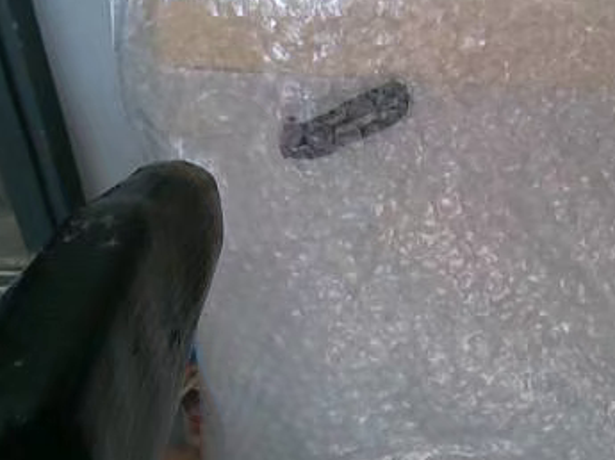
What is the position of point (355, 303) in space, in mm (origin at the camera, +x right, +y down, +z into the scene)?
(21, 31, 307)

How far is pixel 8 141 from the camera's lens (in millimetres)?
883

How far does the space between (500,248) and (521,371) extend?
6.2 cm

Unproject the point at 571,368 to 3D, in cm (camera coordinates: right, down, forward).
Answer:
(11.2, 5.9, 30.4)

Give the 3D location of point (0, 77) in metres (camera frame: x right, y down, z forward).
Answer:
(-0.346, -0.174, 0.839)

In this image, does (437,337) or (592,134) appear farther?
(437,337)

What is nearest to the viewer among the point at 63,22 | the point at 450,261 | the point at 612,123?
the point at 612,123

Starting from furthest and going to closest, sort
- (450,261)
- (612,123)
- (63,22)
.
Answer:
1. (63,22)
2. (450,261)
3. (612,123)

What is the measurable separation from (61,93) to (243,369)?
645mm

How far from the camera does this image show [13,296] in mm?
71

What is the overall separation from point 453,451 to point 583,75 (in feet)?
0.599

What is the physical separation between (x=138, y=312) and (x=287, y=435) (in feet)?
0.968

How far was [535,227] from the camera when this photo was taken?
27.5 cm

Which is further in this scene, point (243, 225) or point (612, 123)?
point (243, 225)

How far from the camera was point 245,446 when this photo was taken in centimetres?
37.3

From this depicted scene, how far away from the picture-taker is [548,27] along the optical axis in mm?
237

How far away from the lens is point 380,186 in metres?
0.276

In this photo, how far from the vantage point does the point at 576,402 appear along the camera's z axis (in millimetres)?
310

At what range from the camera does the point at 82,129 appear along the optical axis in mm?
909

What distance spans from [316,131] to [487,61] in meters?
0.068

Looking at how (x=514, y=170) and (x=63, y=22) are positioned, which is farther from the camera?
(x=63, y=22)

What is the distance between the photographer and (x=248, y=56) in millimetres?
259

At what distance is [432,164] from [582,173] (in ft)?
0.184
